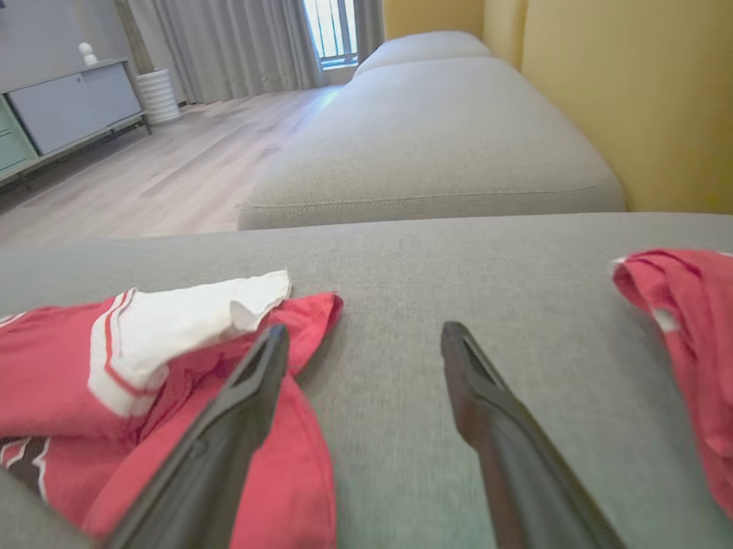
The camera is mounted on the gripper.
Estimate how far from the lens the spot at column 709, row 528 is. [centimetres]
Roughly 12.8 centimetres
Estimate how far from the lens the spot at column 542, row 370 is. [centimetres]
Roughly 19.3 centimetres
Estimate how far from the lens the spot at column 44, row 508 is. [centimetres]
Roughly 15.8 centimetres
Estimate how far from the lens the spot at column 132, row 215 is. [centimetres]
Roughly 151.5 centimetres
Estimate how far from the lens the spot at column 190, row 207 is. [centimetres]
Roughly 150.3 centimetres
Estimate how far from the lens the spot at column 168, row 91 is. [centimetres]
Roughly 298.3 centimetres
